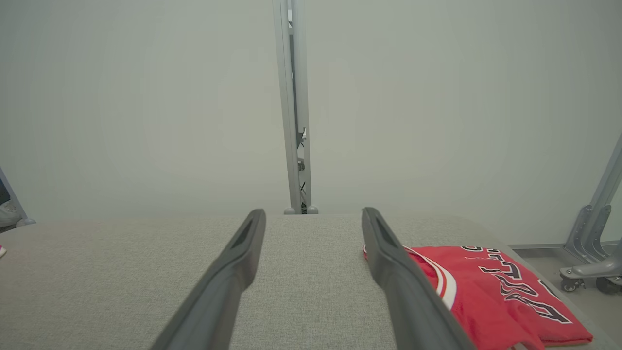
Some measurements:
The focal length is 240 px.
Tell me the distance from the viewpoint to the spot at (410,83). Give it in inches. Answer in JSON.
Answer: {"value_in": 25.6}
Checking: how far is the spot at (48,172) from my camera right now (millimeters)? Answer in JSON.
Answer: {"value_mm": 760}
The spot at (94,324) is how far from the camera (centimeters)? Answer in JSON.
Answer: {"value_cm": 26.2}
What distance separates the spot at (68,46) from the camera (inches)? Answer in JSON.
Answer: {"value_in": 24.2}
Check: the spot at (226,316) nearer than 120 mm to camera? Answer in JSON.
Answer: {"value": true}
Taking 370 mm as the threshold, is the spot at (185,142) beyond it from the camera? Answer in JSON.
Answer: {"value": true}
